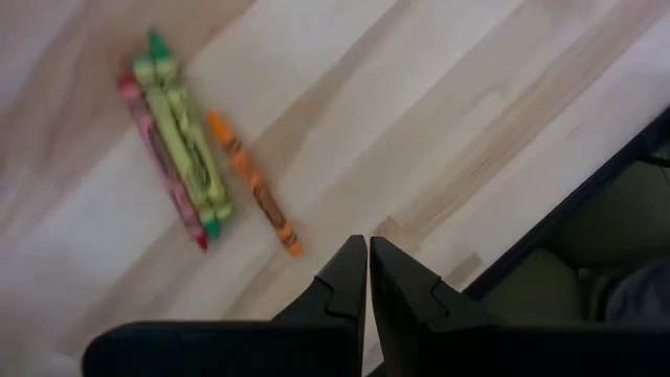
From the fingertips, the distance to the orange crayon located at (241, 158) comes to 9cm.
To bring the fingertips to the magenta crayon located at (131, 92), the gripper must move 10cm left, 5cm up and 5cm forward.
